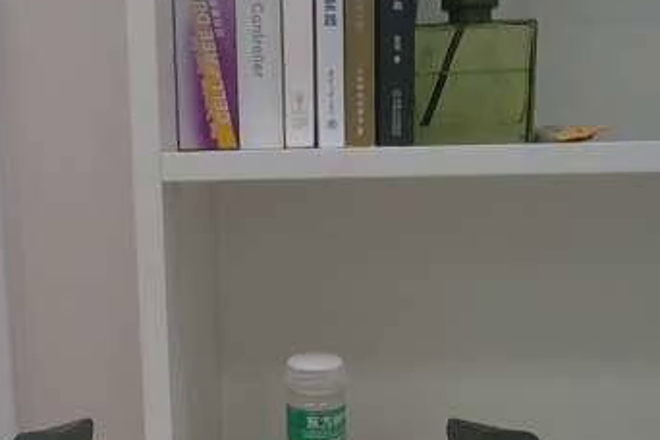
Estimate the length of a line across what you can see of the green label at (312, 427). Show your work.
Physical size ≈ 3.8 cm
Opposite edges: (288, 427), (344, 427)
Apparent size = 344 - 288 = 56 px
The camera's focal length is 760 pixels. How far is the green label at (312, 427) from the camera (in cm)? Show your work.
Depth = focal length * physical size / apparent size = 760 * 3.8 / 56 = 51.6 cm
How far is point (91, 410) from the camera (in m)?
0.76
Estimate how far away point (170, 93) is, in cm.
50.2
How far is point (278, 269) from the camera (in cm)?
71.2
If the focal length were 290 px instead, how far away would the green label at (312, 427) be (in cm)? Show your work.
Depth = focal length * physical size / apparent size = 290 * 3.8 / 56 = 19.7 cm
